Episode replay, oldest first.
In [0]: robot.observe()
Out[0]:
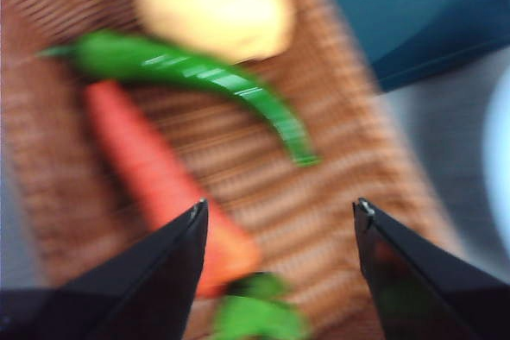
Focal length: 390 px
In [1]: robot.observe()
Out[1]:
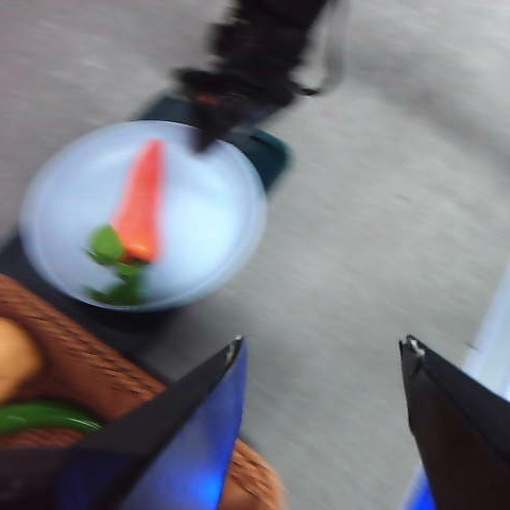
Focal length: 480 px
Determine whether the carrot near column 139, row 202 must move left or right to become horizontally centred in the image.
right
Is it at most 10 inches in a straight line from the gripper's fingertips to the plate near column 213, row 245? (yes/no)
no
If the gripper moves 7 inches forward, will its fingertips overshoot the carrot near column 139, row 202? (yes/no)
no
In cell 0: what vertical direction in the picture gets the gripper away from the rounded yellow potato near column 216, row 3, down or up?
down
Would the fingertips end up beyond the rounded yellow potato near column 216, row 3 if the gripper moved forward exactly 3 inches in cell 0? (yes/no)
no
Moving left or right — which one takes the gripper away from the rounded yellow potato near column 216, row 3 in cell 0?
right
